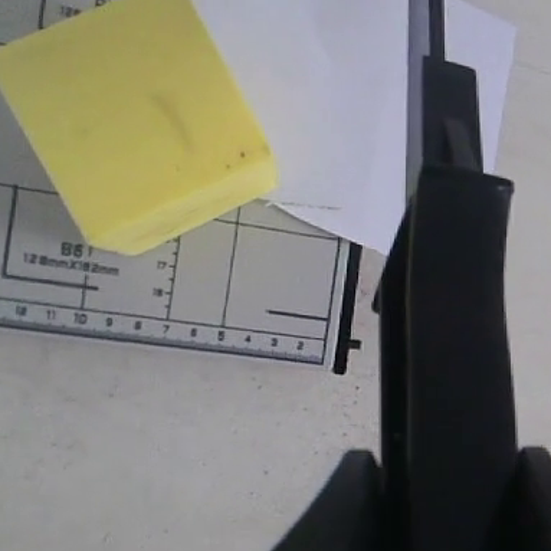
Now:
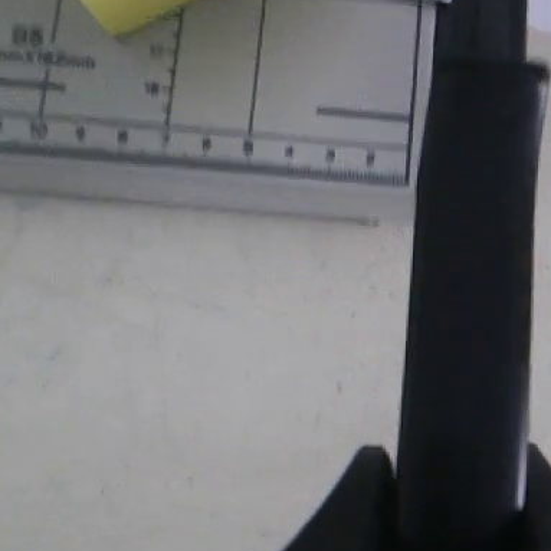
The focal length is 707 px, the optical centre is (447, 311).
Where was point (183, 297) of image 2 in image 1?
[163, 409]
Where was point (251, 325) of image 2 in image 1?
[209, 430]
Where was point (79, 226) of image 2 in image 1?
[92, 357]
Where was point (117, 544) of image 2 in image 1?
out of view
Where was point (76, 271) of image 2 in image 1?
[89, 388]
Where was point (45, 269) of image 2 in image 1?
[66, 386]
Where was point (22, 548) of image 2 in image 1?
out of view
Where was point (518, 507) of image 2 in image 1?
on the gripper
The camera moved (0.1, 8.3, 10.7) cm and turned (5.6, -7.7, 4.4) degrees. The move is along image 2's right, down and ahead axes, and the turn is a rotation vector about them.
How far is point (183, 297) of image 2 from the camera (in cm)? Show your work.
Same point in image 1: (163, 409)
Lens distortion: small
Without the rotation = (163, 409) rotated by (-5.6, 7.7, -4.4) degrees = (275, 492)
Disparity in y = 492 - 297 = 195 px
Pixels from centre = 492 - 311 = 181 px
Depth = (focal length * move down - pixels from centre * move ahead) / disparity = (707 * 8.3 - 181 * 10.7) / 195 = (5868.1 - 1936.7) / 195 = 3931.4 / 195 = 20.2 cm
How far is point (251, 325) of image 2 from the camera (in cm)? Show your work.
Same point in image 1: (209, 430)
Lens distortion: small
Without the rotation = (209, 430) rotated by (-5.6, 7.7, -4.4) degrees = (319, 511)
Disparity in y = 511 - 325 = 186 px
Pixels from centre = 511 - 311 = 200 px
Depth = (focal length * move down - pixels from centre * move ahead) / disparity = (707 * 8.3 - 200 * 10.7) / 186 = (5868.1 - 2140) / 186 = 3728.1 / 186 = 20.0 cm
